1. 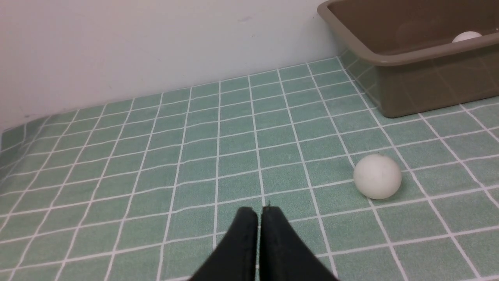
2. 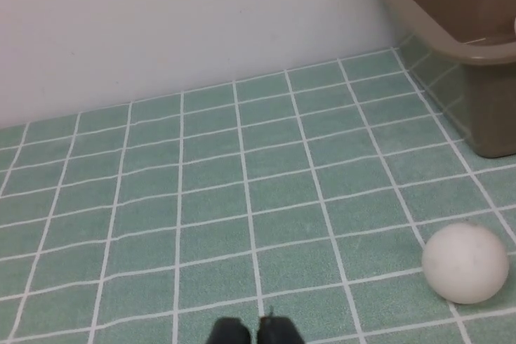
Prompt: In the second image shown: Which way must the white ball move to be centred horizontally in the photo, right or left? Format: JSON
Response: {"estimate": "left"}

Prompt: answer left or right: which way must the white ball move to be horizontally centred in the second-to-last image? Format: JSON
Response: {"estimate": "left"}

